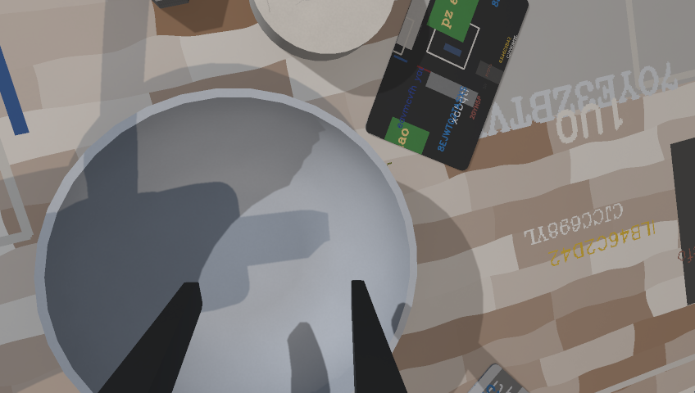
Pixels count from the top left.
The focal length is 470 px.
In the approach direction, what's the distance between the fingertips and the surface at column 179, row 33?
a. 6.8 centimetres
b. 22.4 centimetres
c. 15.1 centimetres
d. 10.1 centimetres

a

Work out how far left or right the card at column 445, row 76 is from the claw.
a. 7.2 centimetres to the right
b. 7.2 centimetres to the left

a

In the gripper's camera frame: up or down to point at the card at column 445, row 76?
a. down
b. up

b

